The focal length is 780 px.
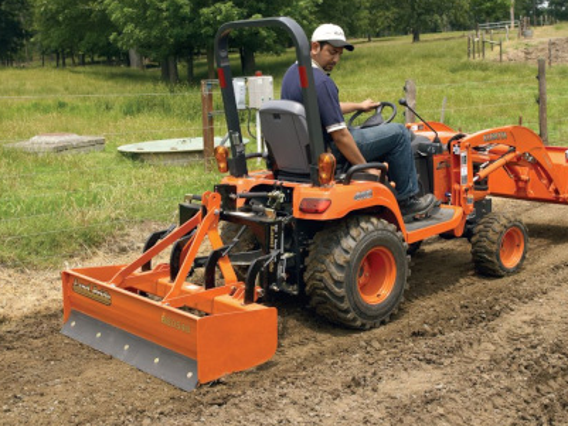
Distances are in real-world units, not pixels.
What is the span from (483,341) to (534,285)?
1.45 metres

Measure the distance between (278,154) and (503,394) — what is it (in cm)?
229

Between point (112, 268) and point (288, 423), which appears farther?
point (112, 268)

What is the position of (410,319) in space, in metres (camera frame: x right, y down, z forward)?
(0.94, 0.79, 5.83)

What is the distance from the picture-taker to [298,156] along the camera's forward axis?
18.1 feet

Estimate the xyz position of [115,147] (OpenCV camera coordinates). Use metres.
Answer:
(-2.83, -1.09, 13.14)

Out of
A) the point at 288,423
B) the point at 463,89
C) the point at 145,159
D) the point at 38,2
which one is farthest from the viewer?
the point at 38,2

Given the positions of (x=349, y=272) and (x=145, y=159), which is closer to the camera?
(x=349, y=272)

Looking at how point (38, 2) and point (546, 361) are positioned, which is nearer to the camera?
point (546, 361)

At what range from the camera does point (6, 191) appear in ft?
29.3

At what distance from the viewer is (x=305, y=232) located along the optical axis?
5569mm

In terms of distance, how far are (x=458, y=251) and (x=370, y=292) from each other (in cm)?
233

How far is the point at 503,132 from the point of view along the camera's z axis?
721cm

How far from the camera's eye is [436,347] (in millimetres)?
5197

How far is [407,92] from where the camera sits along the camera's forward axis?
32.5 feet

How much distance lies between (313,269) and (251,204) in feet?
2.47

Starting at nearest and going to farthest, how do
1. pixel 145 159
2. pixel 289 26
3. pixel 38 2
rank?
pixel 289 26 < pixel 145 159 < pixel 38 2

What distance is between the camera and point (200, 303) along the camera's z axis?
17.2 feet

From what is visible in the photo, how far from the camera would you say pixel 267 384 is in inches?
186

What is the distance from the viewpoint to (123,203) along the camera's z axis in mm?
8619

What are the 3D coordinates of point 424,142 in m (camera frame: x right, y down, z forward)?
(1.18, -0.60, 6.58)

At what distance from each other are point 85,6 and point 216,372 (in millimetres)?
32106

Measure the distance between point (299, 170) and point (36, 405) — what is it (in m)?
2.35
